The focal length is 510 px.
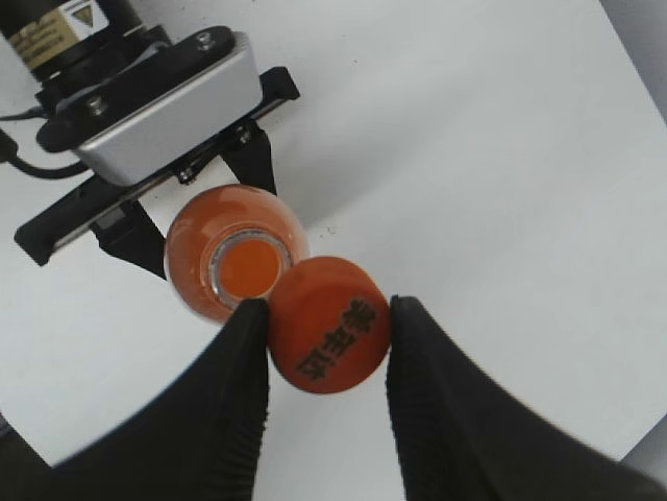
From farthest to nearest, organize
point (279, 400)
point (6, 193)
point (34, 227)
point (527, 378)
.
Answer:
point (527, 378), point (279, 400), point (6, 193), point (34, 227)

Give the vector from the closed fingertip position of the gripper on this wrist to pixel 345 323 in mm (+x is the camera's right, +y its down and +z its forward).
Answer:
(3, -5, -8)

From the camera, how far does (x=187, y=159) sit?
0.25 metres

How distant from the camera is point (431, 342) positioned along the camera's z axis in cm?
9.5

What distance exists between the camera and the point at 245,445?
90 millimetres

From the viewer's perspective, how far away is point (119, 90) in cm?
18.4

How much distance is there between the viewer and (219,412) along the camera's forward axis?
74mm

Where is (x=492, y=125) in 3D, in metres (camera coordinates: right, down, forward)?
(0.133, -0.090, 0.437)

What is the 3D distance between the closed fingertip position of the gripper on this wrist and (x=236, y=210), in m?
0.09

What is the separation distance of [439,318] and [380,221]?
9.7 centimetres

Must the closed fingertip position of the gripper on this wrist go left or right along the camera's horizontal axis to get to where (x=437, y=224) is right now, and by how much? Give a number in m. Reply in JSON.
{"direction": "right", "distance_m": 0.086}

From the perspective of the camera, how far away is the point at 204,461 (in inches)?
2.46

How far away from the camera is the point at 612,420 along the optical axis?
47.2 centimetres

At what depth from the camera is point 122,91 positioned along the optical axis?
18.3 cm

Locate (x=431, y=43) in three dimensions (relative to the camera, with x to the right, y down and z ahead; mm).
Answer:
(79, -154, 421)

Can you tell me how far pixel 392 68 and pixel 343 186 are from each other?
104 mm

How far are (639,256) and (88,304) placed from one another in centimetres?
47.0

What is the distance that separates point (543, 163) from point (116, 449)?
44.5cm

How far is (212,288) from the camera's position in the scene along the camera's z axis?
0.573 feet

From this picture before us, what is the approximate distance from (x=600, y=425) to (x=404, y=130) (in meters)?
0.32

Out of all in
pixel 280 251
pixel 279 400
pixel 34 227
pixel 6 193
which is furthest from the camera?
pixel 279 400

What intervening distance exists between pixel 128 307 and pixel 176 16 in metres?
0.21

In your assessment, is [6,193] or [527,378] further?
[527,378]

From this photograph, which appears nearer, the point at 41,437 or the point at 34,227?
the point at 34,227

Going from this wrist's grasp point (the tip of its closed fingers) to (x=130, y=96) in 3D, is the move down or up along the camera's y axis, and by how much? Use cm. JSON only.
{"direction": "up", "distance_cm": 7.3}

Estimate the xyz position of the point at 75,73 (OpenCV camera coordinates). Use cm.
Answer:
(-11.3, -6.8, 22.3)

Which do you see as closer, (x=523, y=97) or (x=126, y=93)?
(x=126, y=93)
